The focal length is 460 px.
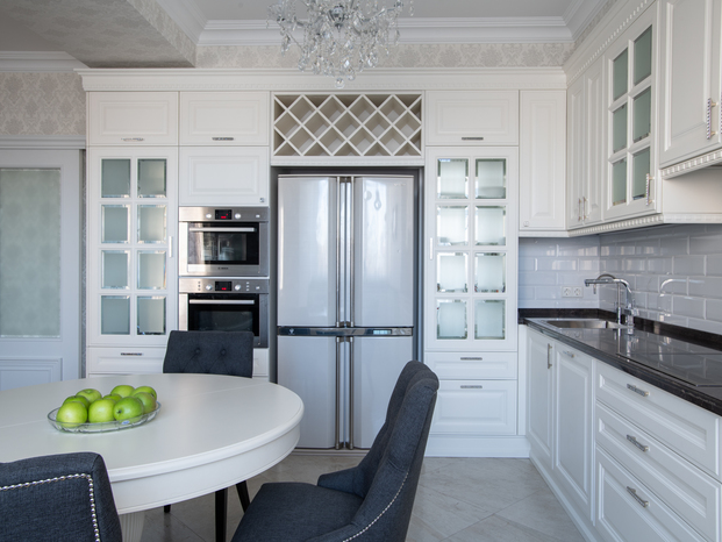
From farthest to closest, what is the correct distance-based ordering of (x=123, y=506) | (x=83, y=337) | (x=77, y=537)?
1. (x=83, y=337)
2. (x=123, y=506)
3. (x=77, y=537)

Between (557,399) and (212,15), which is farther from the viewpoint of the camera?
(212,15)

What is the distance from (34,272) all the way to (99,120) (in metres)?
1.41

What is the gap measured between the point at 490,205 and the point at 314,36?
1.64 metres

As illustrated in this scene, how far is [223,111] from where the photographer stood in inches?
123

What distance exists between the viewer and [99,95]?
315cm

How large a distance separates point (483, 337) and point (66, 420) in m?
2.40

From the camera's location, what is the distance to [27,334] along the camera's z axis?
12.0 feet

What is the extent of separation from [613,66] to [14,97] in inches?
166

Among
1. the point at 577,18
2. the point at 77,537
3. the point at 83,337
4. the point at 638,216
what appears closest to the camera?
the point at 77,537

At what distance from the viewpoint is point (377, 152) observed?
347 centimetres

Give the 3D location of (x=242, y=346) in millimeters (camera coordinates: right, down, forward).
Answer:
(-586, 372, 2305)

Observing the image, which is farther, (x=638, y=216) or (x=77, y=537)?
(x=638, y=216)

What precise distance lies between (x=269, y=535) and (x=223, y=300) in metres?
1.99

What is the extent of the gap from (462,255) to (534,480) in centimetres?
144

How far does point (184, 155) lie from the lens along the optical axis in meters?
3.12

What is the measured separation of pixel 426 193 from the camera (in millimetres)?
3078

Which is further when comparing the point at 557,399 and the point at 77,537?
the point at 557,399

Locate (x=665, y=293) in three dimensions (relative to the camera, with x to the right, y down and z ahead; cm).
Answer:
(159, 12, 236)

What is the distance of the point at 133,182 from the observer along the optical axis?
124 inches

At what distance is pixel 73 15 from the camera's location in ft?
8.36

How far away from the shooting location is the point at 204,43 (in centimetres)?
335

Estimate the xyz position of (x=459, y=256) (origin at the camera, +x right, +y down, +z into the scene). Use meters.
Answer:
(0.67, -0.10, 3.09)
